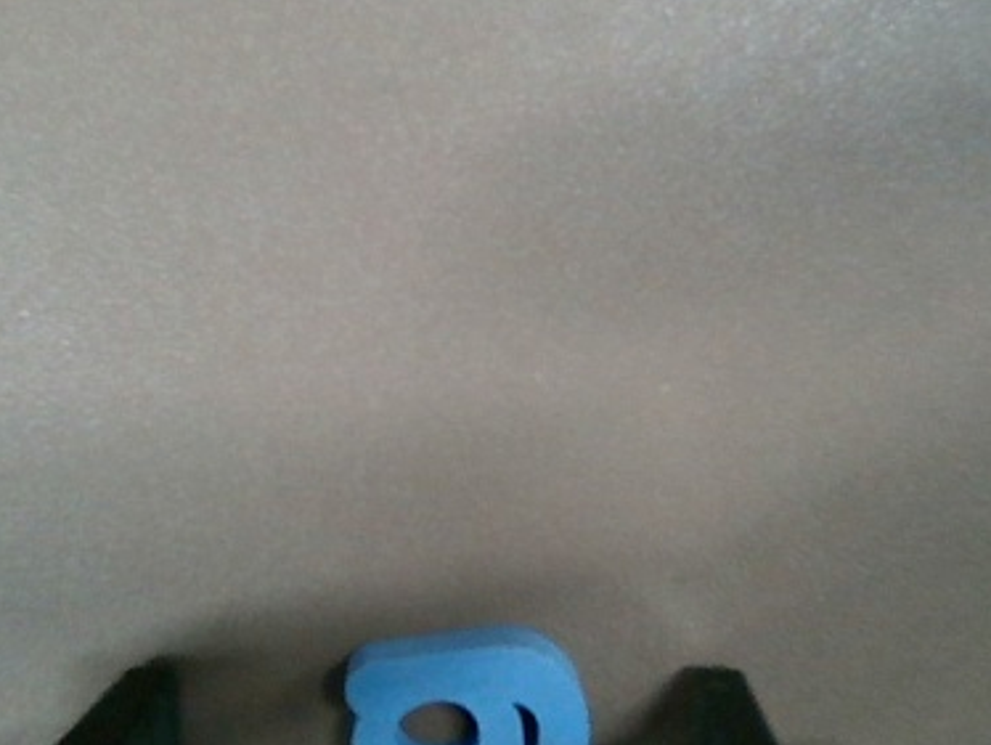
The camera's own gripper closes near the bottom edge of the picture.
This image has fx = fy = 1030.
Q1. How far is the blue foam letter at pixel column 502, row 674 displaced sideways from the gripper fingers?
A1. 0.4 inches to the right.

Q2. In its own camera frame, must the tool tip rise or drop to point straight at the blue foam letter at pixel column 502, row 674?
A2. Up.

